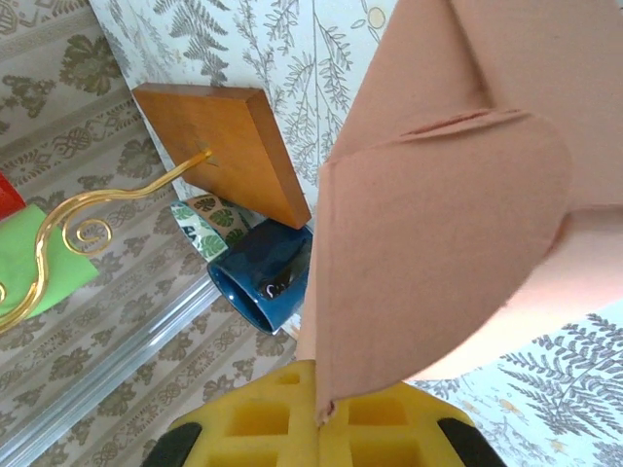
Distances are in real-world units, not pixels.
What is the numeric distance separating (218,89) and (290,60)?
0.090m

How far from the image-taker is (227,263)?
12.87 inches

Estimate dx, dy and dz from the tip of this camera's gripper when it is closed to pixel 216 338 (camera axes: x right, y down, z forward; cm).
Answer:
(-20.0, 17.8, 67.8)

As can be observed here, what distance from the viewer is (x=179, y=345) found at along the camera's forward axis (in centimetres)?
76.3

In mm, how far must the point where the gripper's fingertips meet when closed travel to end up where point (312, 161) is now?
209

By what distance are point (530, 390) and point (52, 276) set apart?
15.07 inches

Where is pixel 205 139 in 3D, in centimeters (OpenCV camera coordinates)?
(-9.8, -8.5, 34.4)

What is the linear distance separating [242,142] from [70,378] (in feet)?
2.043

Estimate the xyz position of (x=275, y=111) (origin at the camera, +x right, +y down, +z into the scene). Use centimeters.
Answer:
(-2.8, -8.8, 27.3)

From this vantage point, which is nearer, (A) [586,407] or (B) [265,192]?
(A) [586,407]

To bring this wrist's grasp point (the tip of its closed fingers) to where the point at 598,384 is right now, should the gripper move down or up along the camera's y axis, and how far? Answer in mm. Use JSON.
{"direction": "down", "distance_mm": 56}

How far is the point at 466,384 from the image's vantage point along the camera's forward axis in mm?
340

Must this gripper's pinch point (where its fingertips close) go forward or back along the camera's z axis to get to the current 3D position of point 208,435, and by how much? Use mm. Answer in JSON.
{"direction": "back", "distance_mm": 34}

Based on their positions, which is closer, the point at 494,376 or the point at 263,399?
the point at 263,399

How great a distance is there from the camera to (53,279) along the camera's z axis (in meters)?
0.308

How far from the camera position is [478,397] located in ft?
1.123

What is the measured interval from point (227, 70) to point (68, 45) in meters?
0.233

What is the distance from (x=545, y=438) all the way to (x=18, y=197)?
0.504 metres

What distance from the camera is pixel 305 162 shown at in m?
0.291

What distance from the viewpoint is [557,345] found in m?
0.228

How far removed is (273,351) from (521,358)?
561 mm

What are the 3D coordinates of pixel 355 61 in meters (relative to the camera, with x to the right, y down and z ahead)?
(0.022, -0.089, 0.197)

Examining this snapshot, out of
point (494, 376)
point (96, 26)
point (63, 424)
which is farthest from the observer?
point (63, 424)

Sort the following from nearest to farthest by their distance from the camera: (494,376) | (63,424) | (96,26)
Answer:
(494,376) < (96,26) < (63,424)

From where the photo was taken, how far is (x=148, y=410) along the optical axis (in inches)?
27.27

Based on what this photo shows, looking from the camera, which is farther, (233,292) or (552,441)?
(233,292)

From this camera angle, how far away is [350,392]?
0.064m
